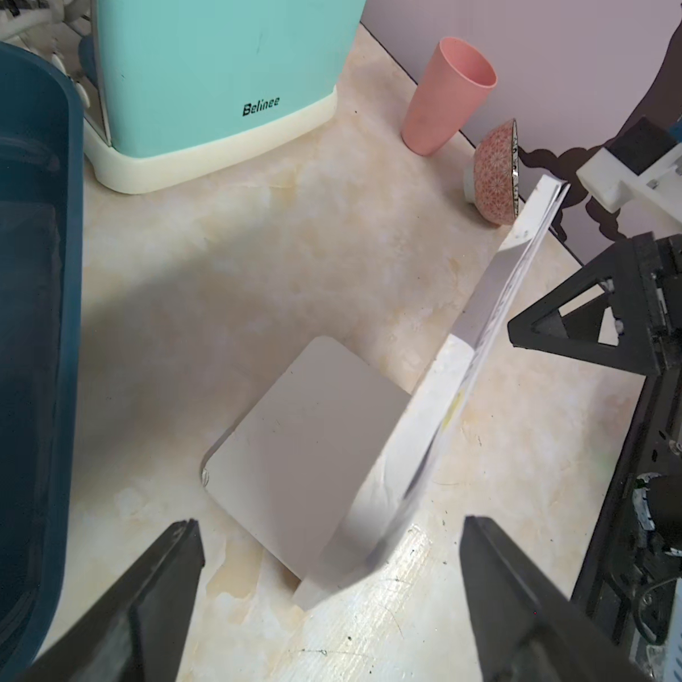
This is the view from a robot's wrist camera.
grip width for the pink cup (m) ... 0.069
